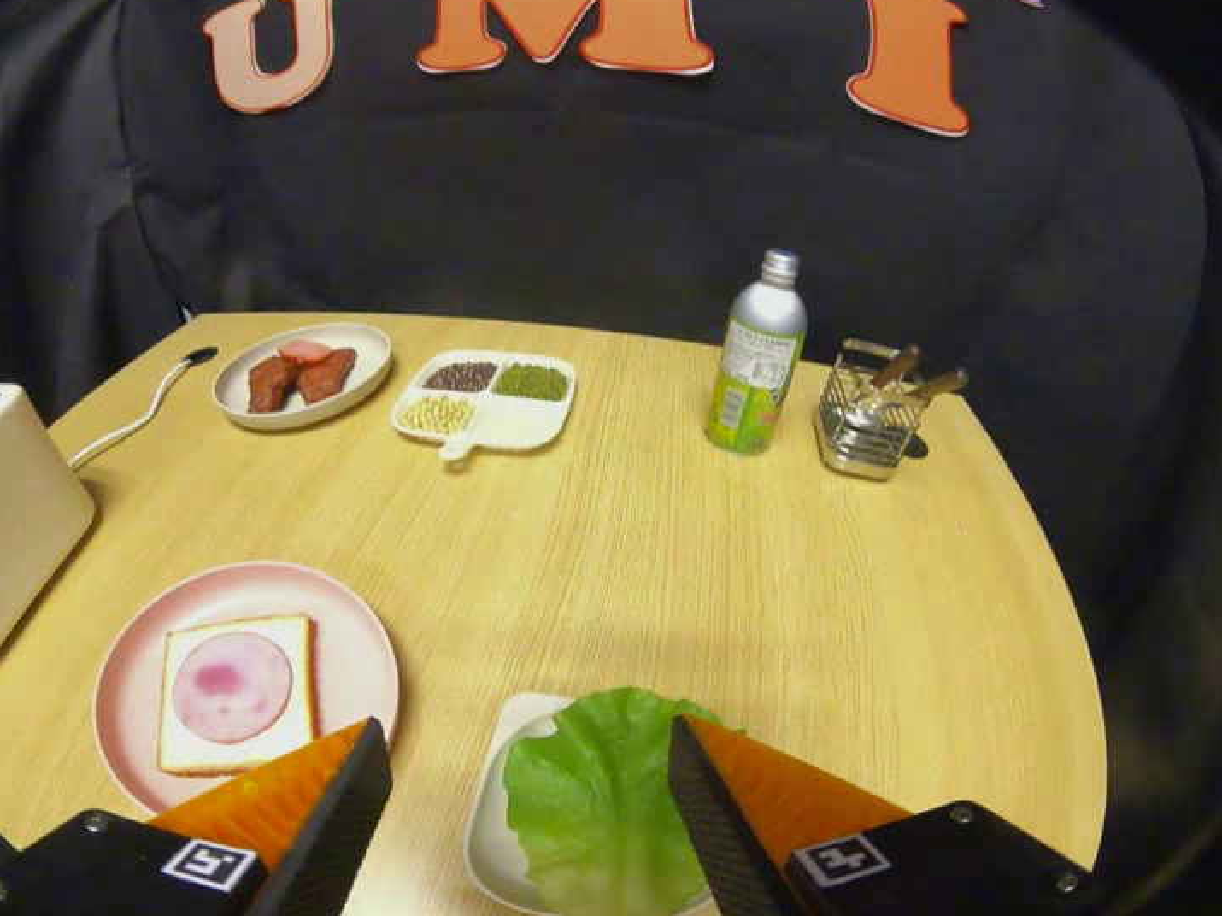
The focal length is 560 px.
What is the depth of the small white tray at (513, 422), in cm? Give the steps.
Actual span: about 16.7 cm
Edges: (393, 406), (569, 406)
Span in pixels = 569 - 393 = 176 px
Distance = focal length * actual span / span in pixels = 560 * 16.7 / 176 = 53.1 cm
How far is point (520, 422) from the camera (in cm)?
48.9
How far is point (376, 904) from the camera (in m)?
0.21
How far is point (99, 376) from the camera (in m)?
0.85
